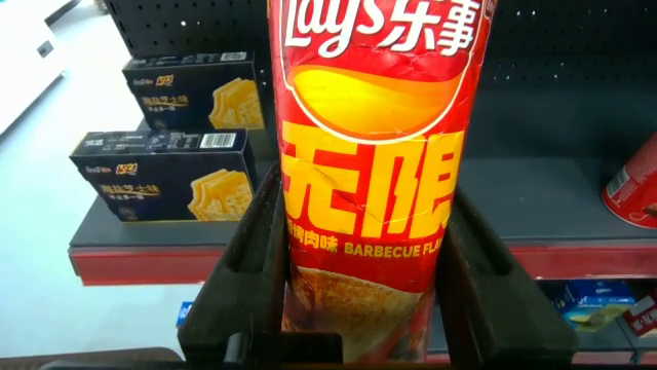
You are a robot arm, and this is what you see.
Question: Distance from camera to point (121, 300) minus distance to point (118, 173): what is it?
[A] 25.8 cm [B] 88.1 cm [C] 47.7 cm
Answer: [B] 88.1 cm

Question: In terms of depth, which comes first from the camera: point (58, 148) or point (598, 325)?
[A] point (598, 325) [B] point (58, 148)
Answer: [A] point (598, 325)

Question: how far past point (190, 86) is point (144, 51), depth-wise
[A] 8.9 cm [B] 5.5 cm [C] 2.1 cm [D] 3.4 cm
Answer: [A] 8.9 cm

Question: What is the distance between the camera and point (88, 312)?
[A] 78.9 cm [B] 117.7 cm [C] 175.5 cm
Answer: [B] 117.7 cm

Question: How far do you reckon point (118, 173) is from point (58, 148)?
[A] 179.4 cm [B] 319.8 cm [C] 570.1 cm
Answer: [A] 179.4 cm

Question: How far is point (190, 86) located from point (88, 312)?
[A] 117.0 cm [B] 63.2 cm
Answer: [A] 117.0 cm

